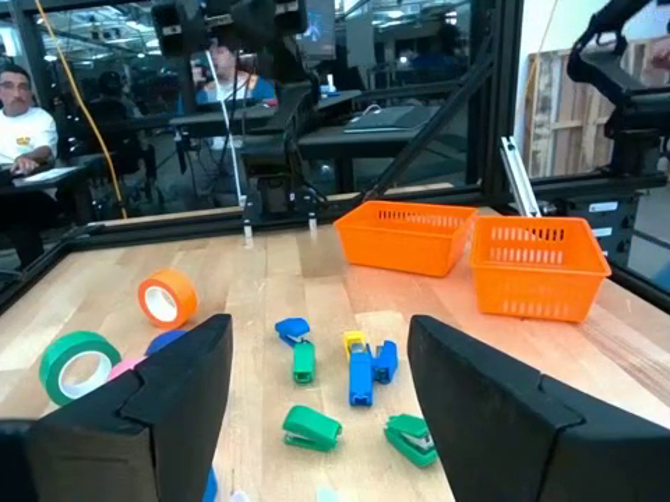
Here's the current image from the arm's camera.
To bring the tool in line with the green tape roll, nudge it left.
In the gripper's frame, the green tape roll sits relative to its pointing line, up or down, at 0.136 m down.
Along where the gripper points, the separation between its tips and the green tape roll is 0.222 m.
